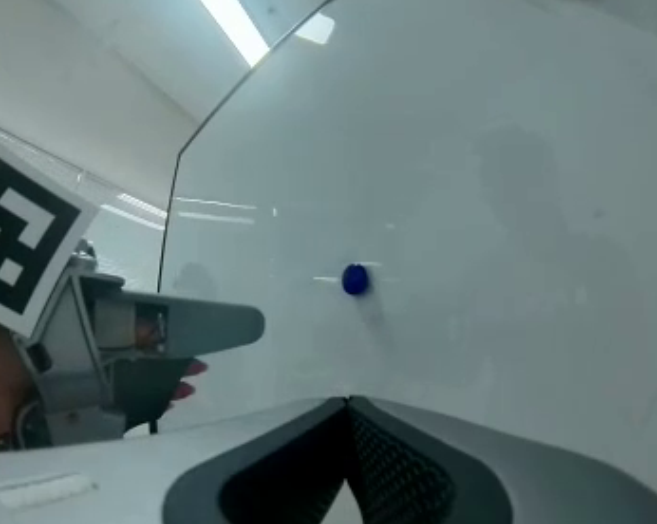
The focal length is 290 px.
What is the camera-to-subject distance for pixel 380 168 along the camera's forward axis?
0.273m

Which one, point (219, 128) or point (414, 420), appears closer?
point (414, 420)

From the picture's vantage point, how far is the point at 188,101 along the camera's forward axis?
2601 millimetres

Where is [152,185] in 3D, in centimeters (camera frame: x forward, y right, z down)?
(257.0, -174.3, -75.1)

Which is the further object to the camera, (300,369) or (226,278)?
(226,278)

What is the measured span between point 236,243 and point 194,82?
2.761 m

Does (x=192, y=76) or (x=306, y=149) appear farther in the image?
(x=192, y=76)

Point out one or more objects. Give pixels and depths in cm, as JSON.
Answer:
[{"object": "magnet", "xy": [357, 280], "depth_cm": 26.7}]

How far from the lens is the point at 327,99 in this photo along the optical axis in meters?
0.352

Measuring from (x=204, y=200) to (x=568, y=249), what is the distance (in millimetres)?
639

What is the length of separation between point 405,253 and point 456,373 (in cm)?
10.6

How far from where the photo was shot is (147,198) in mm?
2535

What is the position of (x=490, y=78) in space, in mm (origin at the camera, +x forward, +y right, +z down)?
(201, 139, -160)

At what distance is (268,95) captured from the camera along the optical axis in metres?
0.478

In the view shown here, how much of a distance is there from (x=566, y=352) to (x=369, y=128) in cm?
27.4

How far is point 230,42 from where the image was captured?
190.9cm

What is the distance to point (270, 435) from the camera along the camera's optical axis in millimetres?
74

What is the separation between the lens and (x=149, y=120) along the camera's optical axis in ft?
7.983
